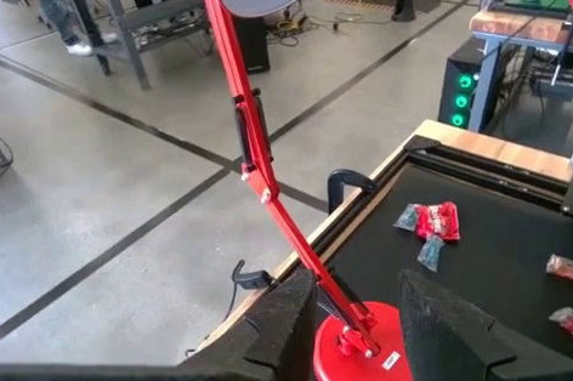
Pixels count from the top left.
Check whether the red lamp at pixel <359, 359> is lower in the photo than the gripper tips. Yes.
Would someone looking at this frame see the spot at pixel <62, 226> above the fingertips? Yes.
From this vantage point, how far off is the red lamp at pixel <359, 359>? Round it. 49 cm from the camera.
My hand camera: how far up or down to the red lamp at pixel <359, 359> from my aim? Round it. The red lamp at pixel <359, 359> is 27 cm down.
